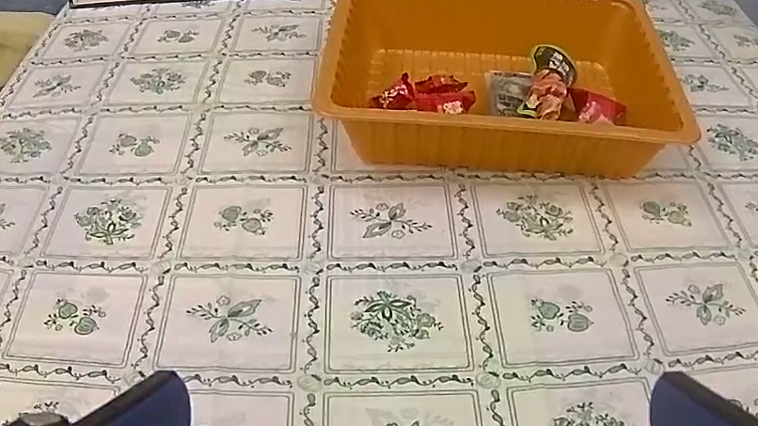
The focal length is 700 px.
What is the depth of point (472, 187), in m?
0.50
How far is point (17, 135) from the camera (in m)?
0.52
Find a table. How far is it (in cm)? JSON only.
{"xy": [403, 226], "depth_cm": 47.2}
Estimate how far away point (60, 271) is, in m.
0.42
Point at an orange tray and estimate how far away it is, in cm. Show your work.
Location: (507, 160)
Opposite edges: (319, 68), (681, 85)
Size in pixels = sqrt((681 - 319)^2 + (85 - 68)^2) = 362 px
Real size: about 27.1 cm
Distance = focal length * real size / size in pixels = 700 * 27.1 / 362 = 52.4 cm
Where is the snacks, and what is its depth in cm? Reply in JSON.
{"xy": [507, 94], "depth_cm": 54.8}
